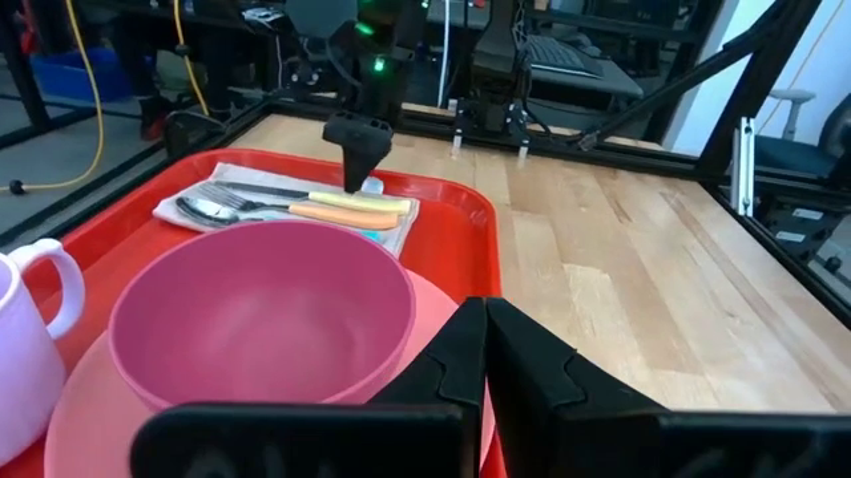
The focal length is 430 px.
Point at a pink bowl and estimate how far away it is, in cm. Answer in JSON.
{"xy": [263, 316], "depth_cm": 28.6}
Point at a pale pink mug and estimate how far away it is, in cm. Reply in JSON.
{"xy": [31, 360], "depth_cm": 21.2}
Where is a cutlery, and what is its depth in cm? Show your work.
Location: (376, 221)
Edges: (204, 194), (395, 225)
Apparent size = √((395 - 204)² + (225 - 194)²) = 193 px
Actual size ≈ 20.2 cm
Depth = focal length · actual size / apparent size = 430 · 20.2 / 193 = 45.0 cm
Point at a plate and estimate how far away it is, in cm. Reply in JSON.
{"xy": [101, 413], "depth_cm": 23.1}
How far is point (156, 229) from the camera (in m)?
0.404
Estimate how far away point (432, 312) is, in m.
0.341
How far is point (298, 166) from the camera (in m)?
0.522
